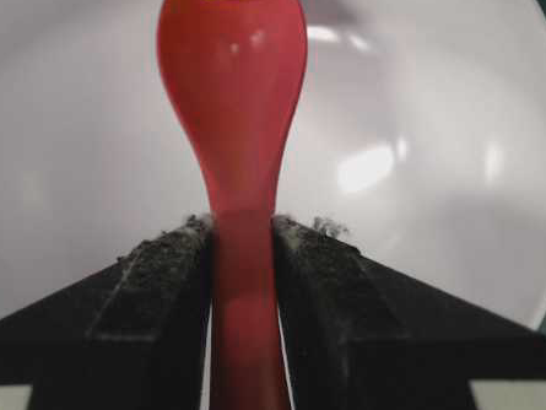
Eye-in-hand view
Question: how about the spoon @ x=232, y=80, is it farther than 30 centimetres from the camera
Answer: No

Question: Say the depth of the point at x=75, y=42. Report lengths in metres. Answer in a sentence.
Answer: The depth of the point at x=75, y=42 is 0.204 metres.

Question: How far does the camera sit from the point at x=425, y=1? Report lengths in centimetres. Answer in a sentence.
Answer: In this image, the depth of the point at x=425, y=1 is roughly 19.1 centimetres.

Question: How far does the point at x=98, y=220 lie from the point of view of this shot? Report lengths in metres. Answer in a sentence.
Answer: From where the picture was taken, the point at x=98, y=220 is about 0.224 metres away.

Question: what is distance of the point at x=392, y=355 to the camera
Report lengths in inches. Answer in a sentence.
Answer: The range from the camera to the point at x=392, y=355 is 3.2 inches.

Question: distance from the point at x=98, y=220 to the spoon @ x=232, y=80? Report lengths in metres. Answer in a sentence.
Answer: Between the point at x=98, y=220 and the spoon @ x=232, y=80, the distance is 0.083 metres.

